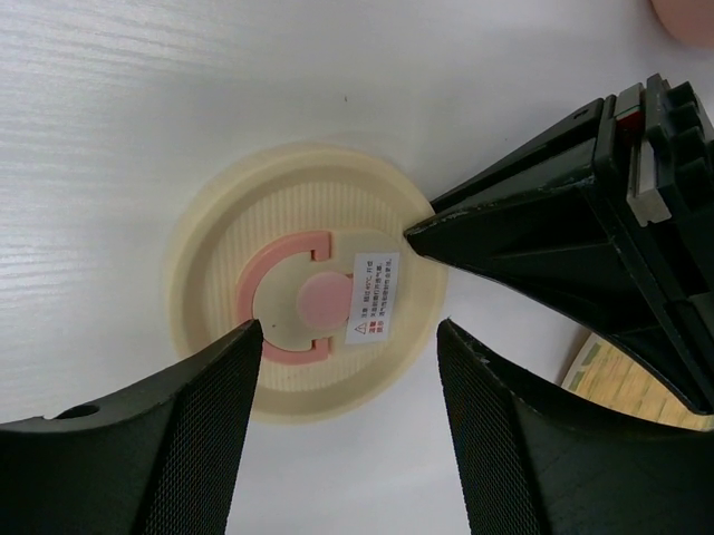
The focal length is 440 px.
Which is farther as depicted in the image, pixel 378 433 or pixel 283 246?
pixel 378 433

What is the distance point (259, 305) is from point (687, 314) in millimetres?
141

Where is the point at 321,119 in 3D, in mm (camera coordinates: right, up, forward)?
(-13, 57, 165)

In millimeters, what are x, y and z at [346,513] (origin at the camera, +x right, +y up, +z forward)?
(-6, -137, 246)

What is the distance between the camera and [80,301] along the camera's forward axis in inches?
6.04

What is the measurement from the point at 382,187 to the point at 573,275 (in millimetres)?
76

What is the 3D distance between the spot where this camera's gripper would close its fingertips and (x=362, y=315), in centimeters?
3.4

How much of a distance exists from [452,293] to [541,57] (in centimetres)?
11.6

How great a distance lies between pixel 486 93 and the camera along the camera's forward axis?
189 mm

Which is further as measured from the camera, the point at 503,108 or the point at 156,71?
the point at 503,108

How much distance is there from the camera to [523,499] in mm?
77

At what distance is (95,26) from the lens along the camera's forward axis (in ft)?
0.42

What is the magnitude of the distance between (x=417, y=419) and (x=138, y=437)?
197mm

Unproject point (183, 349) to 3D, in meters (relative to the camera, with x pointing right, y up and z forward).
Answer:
(-0.062, -0.028, 0.155)

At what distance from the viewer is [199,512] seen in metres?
0.09

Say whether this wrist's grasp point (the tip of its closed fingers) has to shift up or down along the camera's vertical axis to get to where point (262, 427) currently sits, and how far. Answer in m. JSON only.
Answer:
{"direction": "down", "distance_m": 0.053}

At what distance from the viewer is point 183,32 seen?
0.14 metres

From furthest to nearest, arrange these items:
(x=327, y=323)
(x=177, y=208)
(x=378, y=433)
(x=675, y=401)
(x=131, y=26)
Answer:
(x=675, y=401)
(x=378, y=433)
(x=327, y=323)
(x=177, y=208)
(x=131, y=26)

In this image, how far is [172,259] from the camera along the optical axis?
0.502 ft

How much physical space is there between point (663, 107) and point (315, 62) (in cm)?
11.2

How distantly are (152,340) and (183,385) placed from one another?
0.09 meters

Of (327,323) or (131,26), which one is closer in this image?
(131,26)

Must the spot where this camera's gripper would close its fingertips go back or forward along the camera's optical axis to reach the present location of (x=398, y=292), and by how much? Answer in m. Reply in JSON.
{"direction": "forward", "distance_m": 0.038}

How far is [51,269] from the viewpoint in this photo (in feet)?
0.48

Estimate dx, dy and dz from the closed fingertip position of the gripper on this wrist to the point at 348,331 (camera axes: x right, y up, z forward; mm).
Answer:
(0, -5, 35)

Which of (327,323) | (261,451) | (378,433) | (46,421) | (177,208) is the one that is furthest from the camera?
(378,433)

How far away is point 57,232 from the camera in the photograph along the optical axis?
0.470ft
